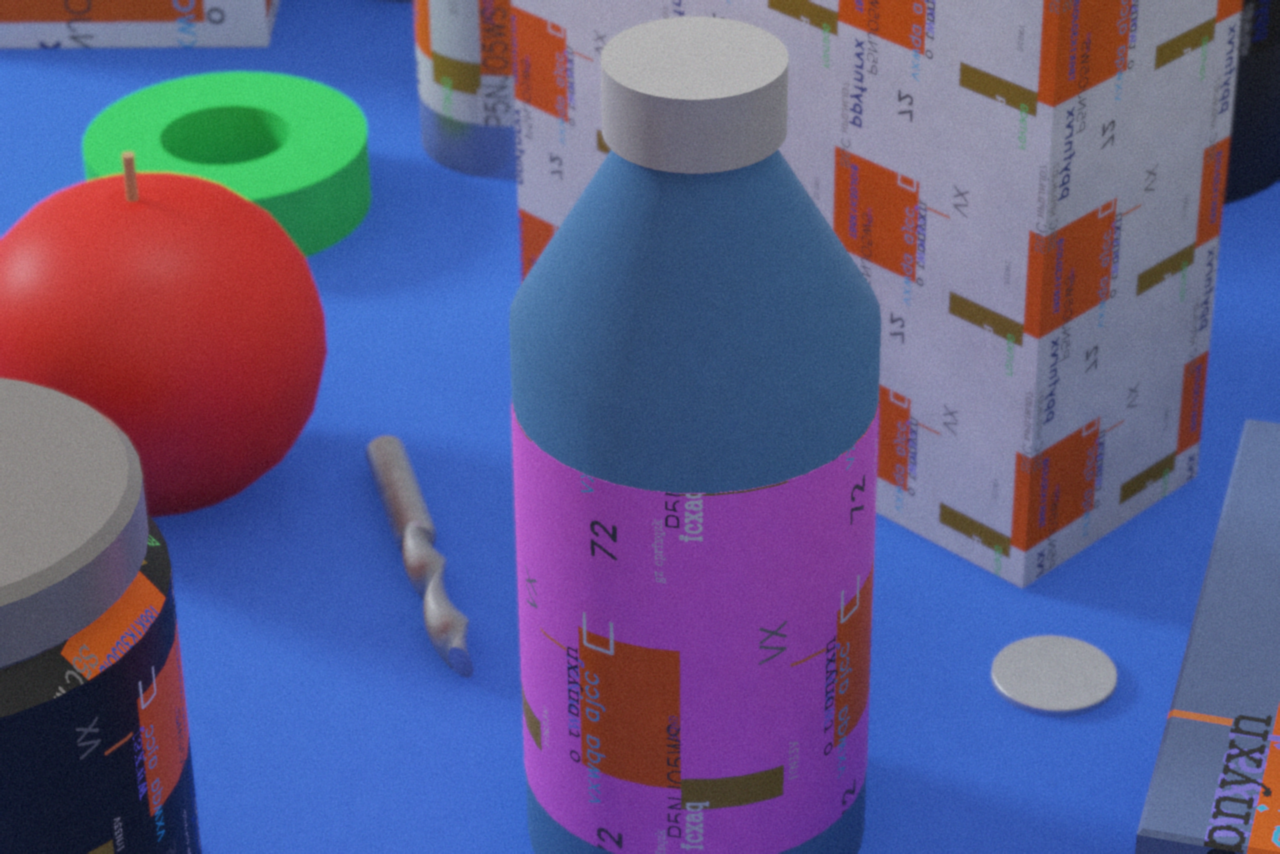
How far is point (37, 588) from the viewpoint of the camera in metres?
0.506

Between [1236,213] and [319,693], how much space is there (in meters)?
0.282

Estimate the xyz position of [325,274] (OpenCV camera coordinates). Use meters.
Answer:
(-0.075, -0.036, 0.779)

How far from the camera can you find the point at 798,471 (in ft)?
1.750

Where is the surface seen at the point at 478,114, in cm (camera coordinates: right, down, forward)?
(-4.0, -7.7, 81.0)

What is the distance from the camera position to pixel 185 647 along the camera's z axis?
653 mm

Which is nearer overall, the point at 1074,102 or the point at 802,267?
the point at 802,267

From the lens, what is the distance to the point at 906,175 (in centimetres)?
64.3

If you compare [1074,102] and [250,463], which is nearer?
[1074,102]

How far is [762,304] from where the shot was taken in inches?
20.60

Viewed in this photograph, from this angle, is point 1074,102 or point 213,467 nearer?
point 1074,102

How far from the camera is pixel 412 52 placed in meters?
0.880

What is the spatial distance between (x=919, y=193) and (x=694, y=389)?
0.443 feet

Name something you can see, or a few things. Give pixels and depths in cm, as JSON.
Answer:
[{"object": "coin", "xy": [1054, 676], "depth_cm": 63.9}]

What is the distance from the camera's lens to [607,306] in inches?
20.69

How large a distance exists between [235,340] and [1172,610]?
7.71 inches

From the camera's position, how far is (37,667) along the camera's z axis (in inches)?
20.18

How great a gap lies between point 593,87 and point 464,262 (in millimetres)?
93
